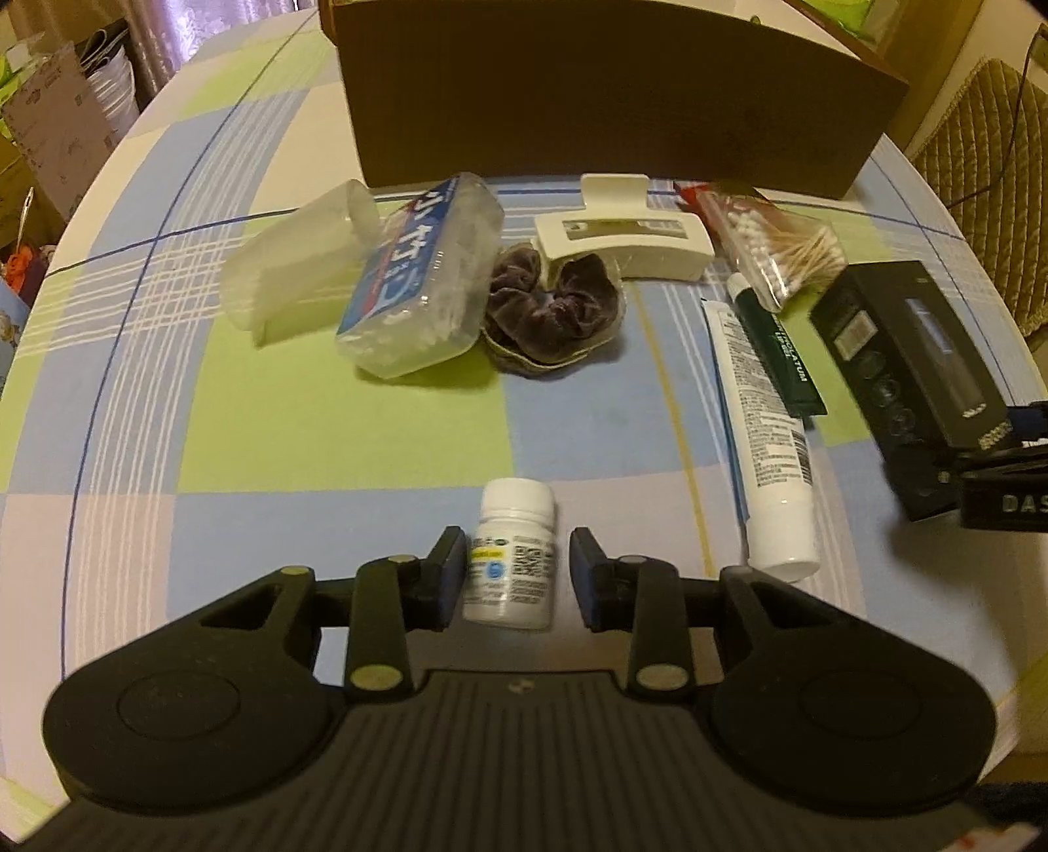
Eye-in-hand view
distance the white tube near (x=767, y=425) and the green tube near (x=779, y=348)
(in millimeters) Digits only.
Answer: 43
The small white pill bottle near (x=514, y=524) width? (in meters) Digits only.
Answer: 0.028
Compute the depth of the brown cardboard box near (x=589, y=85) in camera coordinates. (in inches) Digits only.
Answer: 8.5
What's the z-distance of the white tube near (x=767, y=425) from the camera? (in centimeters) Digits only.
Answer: 18.4
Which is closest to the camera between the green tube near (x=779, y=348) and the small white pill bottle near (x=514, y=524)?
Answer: small white pill bottle
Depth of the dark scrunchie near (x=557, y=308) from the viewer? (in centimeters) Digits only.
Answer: 19.3
